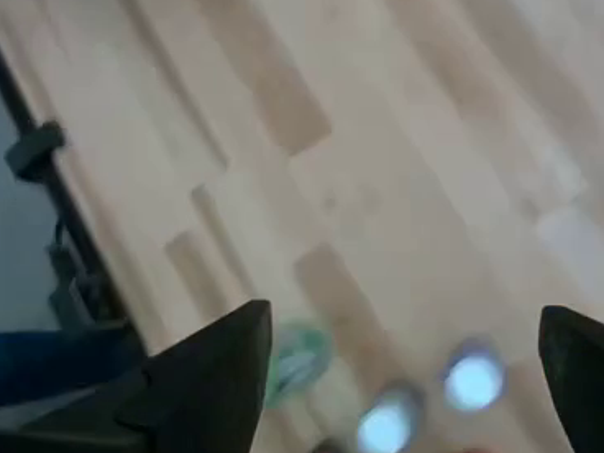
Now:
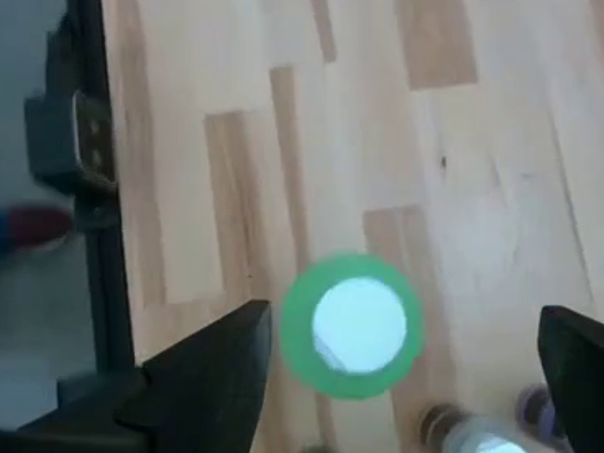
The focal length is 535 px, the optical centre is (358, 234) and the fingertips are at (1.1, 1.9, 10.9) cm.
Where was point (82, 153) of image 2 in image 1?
[92, 314]
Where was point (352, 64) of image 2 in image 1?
[241, 162]
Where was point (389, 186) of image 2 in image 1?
[299, 238]
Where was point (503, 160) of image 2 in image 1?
[375, 179]
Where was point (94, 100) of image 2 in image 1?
[93, 275]
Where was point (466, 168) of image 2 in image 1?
[350, 199]
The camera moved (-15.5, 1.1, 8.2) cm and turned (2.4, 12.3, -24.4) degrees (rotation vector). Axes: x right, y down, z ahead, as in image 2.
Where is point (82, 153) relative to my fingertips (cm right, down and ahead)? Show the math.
In image 1: (92, 314)
Lens distortion: small
Corrected for the turn = (92, 314) rotated by (-2.4, -12.3, 24.4) degrees = (-86, 188)
Shift in x = -86 - 82 = -168 px
Pixels from centre = -86 - 358 = -444 px
Depth = (focal length * move right - pixels from centre * move ahead) / shift = (535 * (-15.5) - (-444) * 8.2) / (-168) = (-8292.5 - (-3640.8)) / (-168) = -4651.7 / (-168) = 27.7 cm
Right of the camera = (x - centre x) * depth / focal length = (82 - 358) * 27.7 / 535 = -14.3 cm
Down from the camera = (y - centre y) * depth / focal length = (153 - 234) * 27.7 / 535 = -4.2 cm
From the fingertips = (right, down, depth) - fingertips = (-14.3, -4.2, 27.7) - (1.1, 1.9, 10.9) = (-15.4, -6.1, 16.8) cm
Between the fingers? no
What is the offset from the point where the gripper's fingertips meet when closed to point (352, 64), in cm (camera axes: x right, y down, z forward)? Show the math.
In image 1: (241, 162)
Lens distortion: small
Corrected for the turn = (241, 162) rotated by (-2.4, -12.3, 24.4) degrees = (157, 111)
Shift in x = 157 - 352 = -195 px
Pixels from centre = 157 - 358 = -201 px
Depth = (focal length * move right - pixels from centre * move ahead) / shift = (535 * (-15.5) - (-201) * 8.2) / (-195) = (-8292.5 - (-1648.2)) / (-195) = -6644.3 / (-195) = 34.1 cm
Right of the camera = (x - centre x) * depth / focal length = (352 - 358) * 34.1 / 535 = -0.4 cm
Down from the camera = (y - centre y) * depth / focal length = (64 - 234) * 34.1 / 535 = -10.8 cm
From the fingertips = (right, down, depth) - fingertips = (-0.4, -10.8, 34.1) - (1.1, 1.9, 10.9) = (-1.5, -12.7, 23.2) cm
Between the fingers? no
